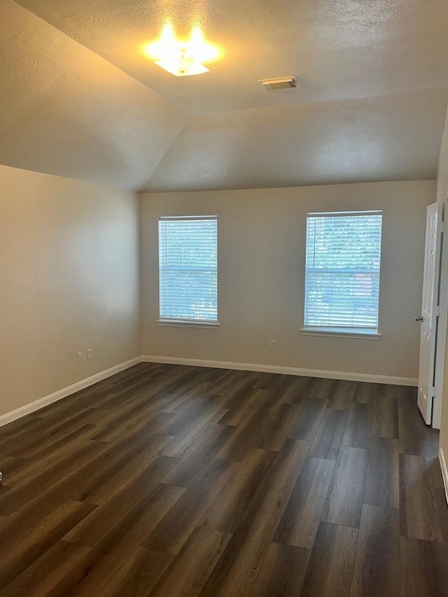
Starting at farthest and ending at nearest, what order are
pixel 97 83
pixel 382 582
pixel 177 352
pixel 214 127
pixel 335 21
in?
pixel 177 352
pixel 214 127
pixel 97 83
pixel 335 21
pixel 382 582

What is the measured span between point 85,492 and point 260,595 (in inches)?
54.3

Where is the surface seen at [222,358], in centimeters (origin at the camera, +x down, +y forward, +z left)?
(82, 626, 2)

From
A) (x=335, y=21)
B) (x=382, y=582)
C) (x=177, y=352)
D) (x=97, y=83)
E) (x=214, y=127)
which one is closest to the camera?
(x=382, y=582)

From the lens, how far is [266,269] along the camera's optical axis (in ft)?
19.5

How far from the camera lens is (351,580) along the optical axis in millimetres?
2197

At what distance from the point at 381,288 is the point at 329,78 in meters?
2.70

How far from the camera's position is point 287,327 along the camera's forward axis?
19.4 feet

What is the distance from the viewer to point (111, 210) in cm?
568

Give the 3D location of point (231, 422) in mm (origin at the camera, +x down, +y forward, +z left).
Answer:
(1147, 4239, -69)

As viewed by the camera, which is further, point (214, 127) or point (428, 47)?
point (214, 127)

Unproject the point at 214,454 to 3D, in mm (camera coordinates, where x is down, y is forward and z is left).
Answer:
(1213, 3552, 71)

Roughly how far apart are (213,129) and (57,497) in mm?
3784

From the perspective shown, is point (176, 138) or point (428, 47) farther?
point (176, 138)

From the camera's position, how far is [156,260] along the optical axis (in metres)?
6.40

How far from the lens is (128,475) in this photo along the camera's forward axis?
3191 millimetres

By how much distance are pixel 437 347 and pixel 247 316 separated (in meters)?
2.64

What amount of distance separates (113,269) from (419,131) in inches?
147

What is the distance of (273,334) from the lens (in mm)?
5993

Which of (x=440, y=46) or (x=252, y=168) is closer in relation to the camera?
(x=440, y=46)

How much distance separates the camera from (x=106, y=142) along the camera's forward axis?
179 inches

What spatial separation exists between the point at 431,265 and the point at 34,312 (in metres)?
3.75

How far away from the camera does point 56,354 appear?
15.6 feet
